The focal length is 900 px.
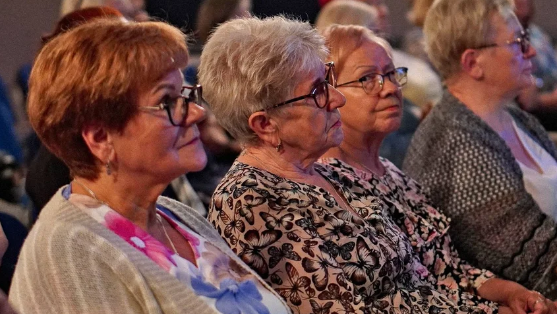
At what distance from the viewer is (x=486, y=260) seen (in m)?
2.45

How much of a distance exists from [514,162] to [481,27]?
16.9 inches

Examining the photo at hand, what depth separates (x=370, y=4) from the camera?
212 inches

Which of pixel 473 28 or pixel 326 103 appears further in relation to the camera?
pixel 473 28

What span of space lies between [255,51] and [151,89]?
0.43 meters

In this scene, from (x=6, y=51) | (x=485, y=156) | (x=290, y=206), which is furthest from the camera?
(x=6, y=51)

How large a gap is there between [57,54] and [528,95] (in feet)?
11.3

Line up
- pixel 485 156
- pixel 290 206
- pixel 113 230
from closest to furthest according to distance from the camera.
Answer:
pixel 113 230 < pixel 290 206 < pixel 485 156

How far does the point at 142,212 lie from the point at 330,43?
917 mm

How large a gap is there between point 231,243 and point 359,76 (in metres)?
0.73

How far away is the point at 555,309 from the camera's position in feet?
7.02

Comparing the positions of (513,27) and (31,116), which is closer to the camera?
(31,116)

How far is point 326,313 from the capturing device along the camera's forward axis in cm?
174

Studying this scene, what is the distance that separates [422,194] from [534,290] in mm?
385

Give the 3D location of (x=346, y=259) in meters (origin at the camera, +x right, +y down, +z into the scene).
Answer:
(0.14, 0.21, 1.81)

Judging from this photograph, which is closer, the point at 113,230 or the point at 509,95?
the point at 113,230

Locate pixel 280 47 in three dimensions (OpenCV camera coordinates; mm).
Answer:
(4, -232, 1934)

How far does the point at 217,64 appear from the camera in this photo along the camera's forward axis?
6.53 ft

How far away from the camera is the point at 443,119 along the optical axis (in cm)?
257

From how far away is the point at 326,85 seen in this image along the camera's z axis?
1994 mm

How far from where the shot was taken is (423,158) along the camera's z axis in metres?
2.54

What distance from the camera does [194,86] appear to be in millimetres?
1665

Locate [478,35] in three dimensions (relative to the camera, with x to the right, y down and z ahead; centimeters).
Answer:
(59, -36, 267)
